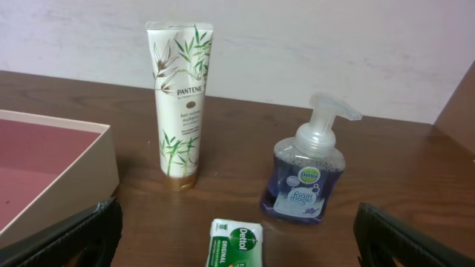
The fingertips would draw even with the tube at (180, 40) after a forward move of 19 cm.
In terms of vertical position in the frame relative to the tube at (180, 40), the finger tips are further down.
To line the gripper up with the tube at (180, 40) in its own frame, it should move 6 cm to the left and 6 cm up.
